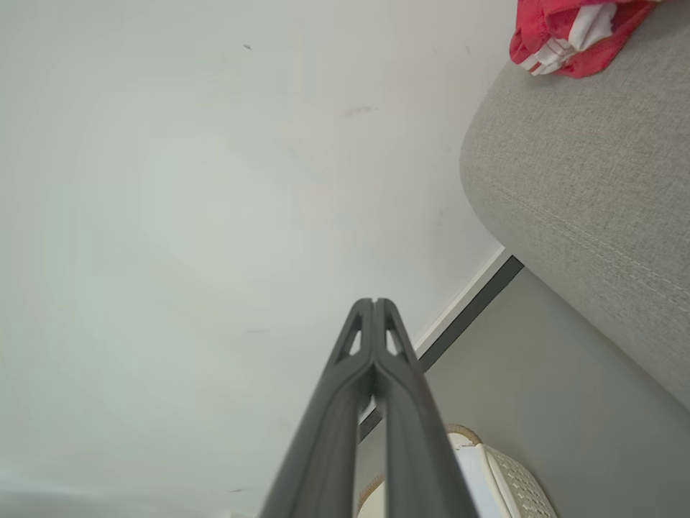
In this photo, of the surface at x=518, y=353 and the surface at x=516, y=444, the more distant one is the surface at x=518, y=353.
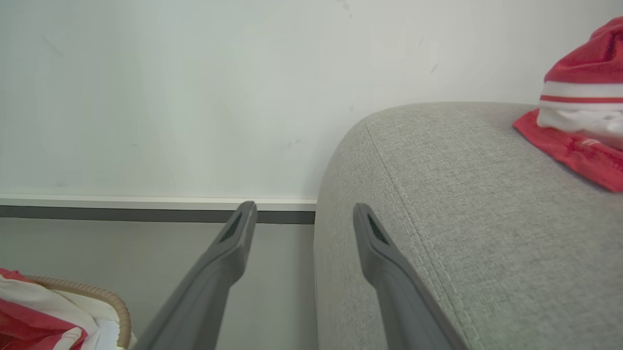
In this photo, of the surface at x=234, y=254 and the surface at x=446, y=127, the more distant one is the surface at x=446, y=127.
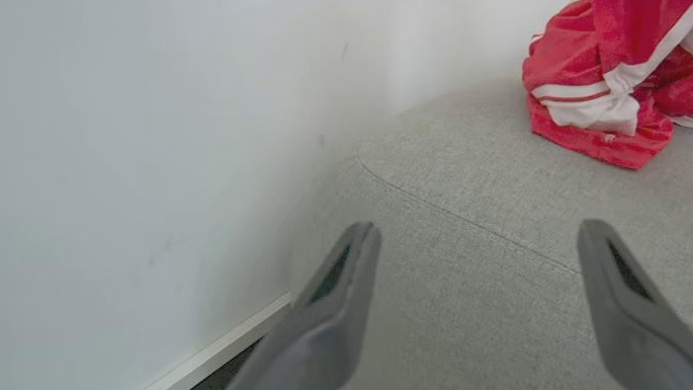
In this photo, of the surface at x=643, y=296 and the surface at x=247, y=263, the more distant one is the surface at x=247, y=263.
